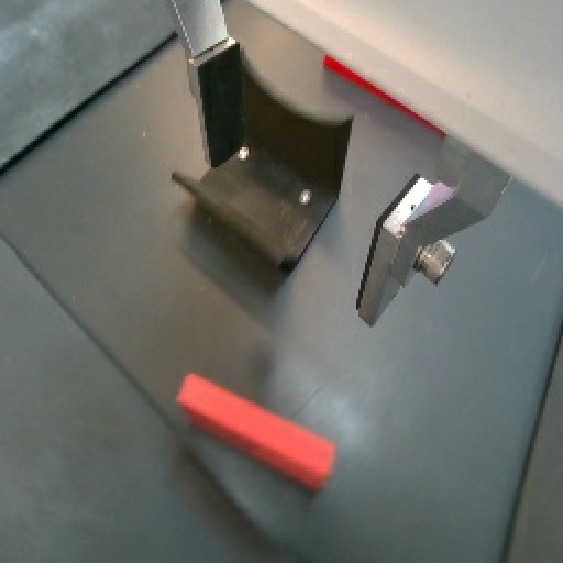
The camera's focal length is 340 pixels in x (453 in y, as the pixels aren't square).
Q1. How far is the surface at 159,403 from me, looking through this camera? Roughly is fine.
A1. About 10 inches.

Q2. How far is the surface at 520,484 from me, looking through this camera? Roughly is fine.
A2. About 9 inches.

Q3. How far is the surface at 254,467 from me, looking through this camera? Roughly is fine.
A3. About 10 inches.

